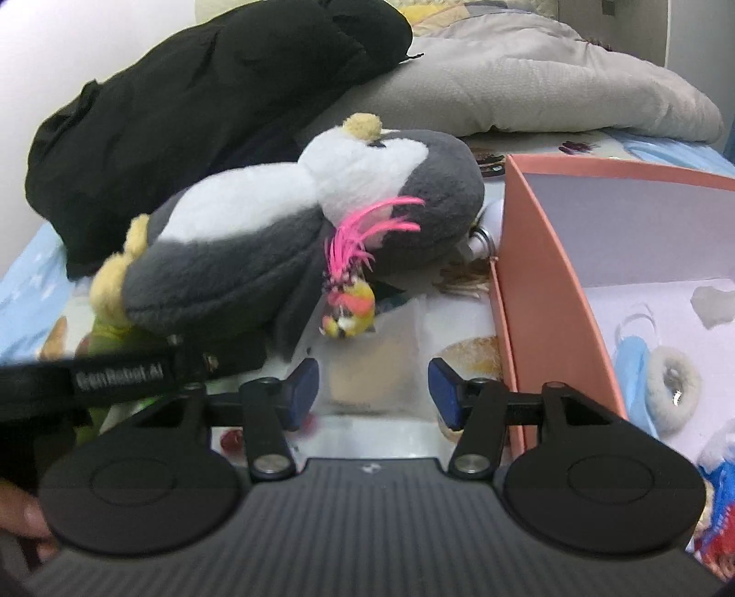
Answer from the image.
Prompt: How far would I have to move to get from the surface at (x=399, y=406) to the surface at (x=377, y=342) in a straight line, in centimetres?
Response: Best guess: 4.5 centimetres.

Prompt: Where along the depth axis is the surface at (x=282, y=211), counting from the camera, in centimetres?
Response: It's 22.0 centimetres away.

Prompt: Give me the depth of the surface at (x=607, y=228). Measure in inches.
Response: Roughly 8.2 inches.

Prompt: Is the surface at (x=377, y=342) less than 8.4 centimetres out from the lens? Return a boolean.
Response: False

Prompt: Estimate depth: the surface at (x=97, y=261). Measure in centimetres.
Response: I'd say 36.9 centimetres.

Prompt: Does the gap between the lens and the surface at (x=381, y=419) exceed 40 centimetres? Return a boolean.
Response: False

